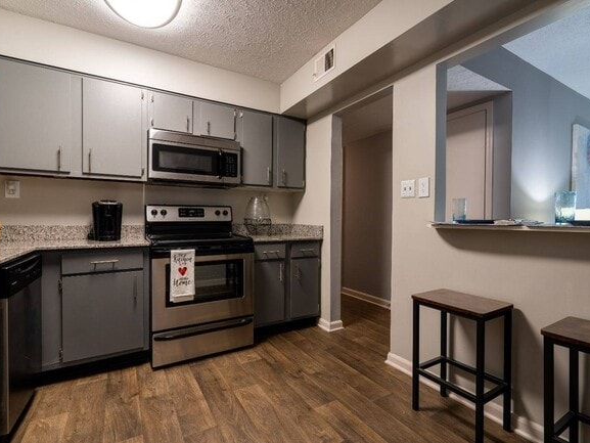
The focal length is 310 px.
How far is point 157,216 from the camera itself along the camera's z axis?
2694 mm

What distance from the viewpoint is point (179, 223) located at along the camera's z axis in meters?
2.79

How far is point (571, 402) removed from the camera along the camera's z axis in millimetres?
1332

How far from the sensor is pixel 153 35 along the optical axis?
96.1 inches

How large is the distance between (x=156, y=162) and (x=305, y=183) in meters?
1.47

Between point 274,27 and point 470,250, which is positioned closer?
point 470,250

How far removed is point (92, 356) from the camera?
2.16 metres

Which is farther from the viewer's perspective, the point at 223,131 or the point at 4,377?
the point at 223,131

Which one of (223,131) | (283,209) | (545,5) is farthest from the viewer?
(283,209)

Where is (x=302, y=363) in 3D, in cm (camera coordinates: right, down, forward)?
(6, 108, 234)

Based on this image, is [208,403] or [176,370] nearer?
[208,403]

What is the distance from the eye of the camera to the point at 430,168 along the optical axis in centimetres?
200

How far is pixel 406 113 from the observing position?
85.3 inches

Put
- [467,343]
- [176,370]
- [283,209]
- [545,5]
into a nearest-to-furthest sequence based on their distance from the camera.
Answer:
[545,5]
[467,343]
[176,370]
[283,209]

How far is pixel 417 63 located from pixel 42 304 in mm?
2921

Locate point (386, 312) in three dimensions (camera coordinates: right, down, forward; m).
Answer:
(1.08, 1.08, 3.61)

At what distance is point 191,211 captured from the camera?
2848 millimetres

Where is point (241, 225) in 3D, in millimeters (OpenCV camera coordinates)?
(-555, 44, 3293)

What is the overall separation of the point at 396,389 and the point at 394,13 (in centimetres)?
234

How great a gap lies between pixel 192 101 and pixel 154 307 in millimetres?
1753

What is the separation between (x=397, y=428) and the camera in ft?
5.29

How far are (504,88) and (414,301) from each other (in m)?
2.09

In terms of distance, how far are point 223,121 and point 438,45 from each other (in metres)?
1.86
